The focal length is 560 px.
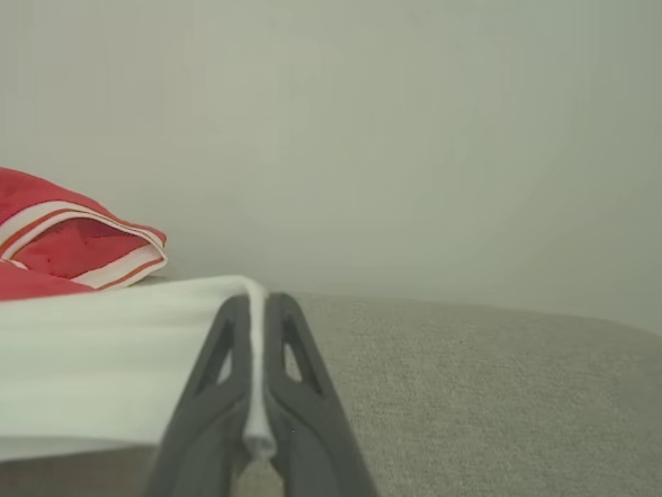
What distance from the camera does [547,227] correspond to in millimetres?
462

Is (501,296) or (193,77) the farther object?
(501,296)

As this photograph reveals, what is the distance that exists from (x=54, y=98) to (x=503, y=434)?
1.182ft

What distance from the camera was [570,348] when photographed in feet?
1.046

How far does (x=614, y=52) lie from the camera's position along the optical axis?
16.11 inches

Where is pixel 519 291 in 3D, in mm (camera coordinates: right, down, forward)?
(160, 37, 483)

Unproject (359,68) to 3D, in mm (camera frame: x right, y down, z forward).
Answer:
(19, -124, 396)

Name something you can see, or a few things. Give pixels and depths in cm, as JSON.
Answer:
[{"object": "pale wall", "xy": [347, 17], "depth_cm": 38.2}]

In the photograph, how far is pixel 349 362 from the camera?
25.7cm

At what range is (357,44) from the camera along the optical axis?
390mm

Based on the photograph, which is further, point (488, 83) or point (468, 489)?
point (488, 83)

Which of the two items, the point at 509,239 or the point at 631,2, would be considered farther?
the point at 509,239

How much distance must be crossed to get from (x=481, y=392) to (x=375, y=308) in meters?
0.082

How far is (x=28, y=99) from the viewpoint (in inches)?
15.00

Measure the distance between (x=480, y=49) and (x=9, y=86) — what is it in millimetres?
329

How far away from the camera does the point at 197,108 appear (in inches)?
15.58

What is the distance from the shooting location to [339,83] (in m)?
0.400

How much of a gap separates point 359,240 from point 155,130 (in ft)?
0.585
